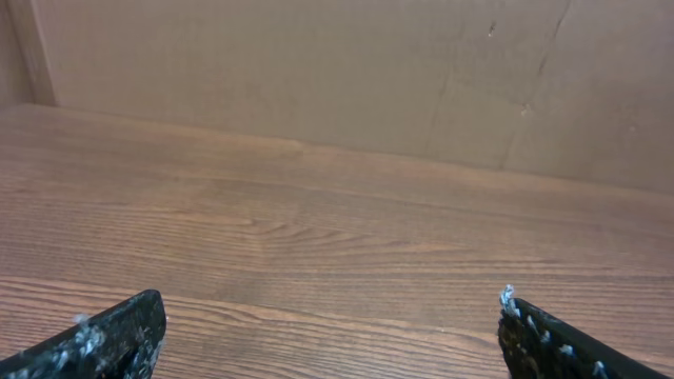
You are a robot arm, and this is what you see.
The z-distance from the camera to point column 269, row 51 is 55.3 cm.
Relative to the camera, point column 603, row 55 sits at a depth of 53.6 cm.
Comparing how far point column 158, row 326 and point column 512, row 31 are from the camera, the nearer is point column 158, row 326.
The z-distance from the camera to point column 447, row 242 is 41.3 cm.
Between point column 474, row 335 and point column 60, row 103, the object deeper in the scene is point column 60, row 103.
